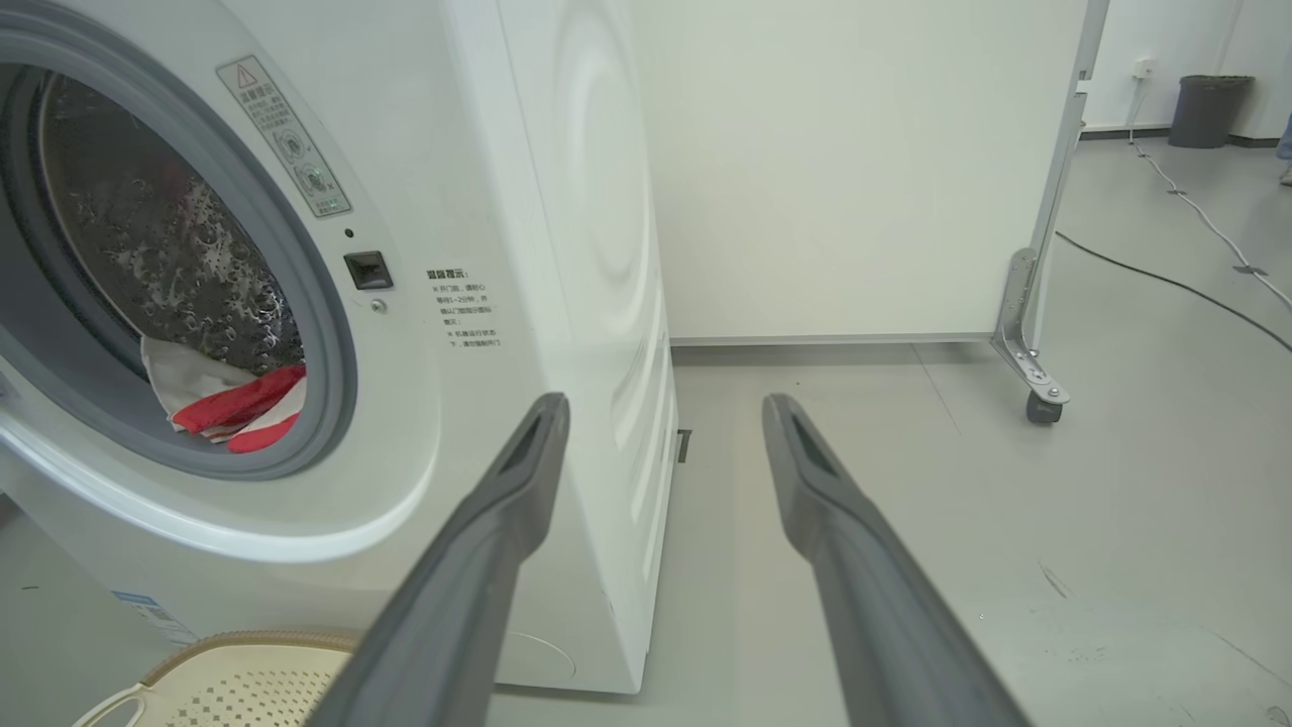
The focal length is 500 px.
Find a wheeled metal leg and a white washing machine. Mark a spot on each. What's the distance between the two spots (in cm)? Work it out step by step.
Wheeled metal leg: at (1047, 400), depth: about 74.4 cm
White washing machine: at (253, 142), depth: about 24.9 cm
Offset across the image: about 83.7 cm
Depth offset = 74.4 - 24.9 = 49.5 cm
Straight-line distance = sqrt(offset across the image^2 + depth offset^2) = sqrt(83.7^2 + 49.5^2) = 97.2 cm
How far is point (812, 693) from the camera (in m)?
0.50
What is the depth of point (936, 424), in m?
0.81
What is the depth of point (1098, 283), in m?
1.16
